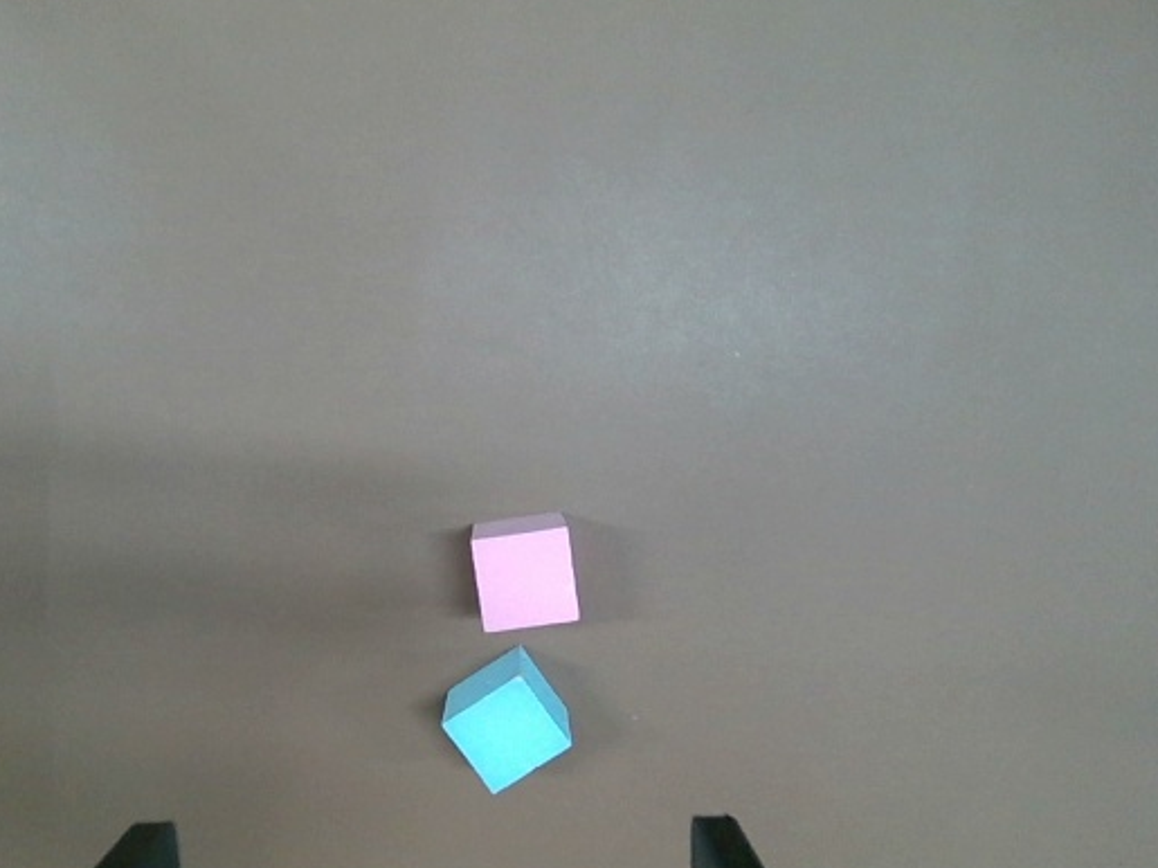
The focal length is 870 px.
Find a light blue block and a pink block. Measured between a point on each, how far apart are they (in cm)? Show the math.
Light blue block: at (507, 720), depth ≈ 55.3 cm
Pink block: at (522, 552), depth ≈ 53.0 cm
Difference across the image ≈ 10.9 cm
Depth difference = 55.3 − 53.0 = 2.3 cm
Distance = √(difference across the image² + depth difference²) = √(10.9² + 2.3²) = 11.1 cm
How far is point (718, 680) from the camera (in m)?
0.606
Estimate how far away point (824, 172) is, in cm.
54.9
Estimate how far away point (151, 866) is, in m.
0.136
